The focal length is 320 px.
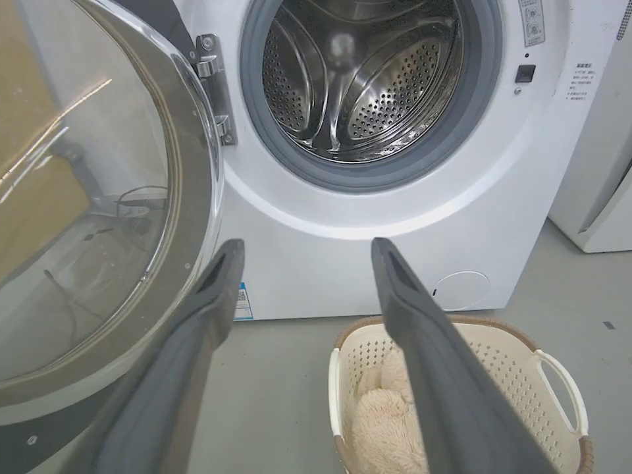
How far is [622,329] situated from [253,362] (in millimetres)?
757

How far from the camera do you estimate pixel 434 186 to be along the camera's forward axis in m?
0.512

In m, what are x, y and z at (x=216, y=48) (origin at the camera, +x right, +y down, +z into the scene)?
(-0.126, -0.238, 0.394)

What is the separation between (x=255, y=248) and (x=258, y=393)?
0.871ft

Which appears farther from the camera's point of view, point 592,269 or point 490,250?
point 592,269

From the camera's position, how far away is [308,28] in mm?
692

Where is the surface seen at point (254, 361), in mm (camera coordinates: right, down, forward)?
(-123, 245, 639)

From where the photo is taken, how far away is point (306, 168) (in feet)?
1.622

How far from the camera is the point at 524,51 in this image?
0.396 metres

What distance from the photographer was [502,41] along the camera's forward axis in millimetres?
392

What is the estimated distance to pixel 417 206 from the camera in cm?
53.1

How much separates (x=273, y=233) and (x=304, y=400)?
0.981 feet

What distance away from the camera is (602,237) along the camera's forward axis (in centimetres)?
77.9

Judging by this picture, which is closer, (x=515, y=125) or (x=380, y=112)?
(x=515, y=125)

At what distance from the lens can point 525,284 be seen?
75.7 centimetres

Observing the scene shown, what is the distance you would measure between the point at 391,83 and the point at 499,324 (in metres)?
0.541

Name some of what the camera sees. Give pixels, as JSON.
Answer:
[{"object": "door", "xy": [41, 210]}]

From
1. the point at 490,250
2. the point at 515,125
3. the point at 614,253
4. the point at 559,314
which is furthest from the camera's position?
the point at 614,253
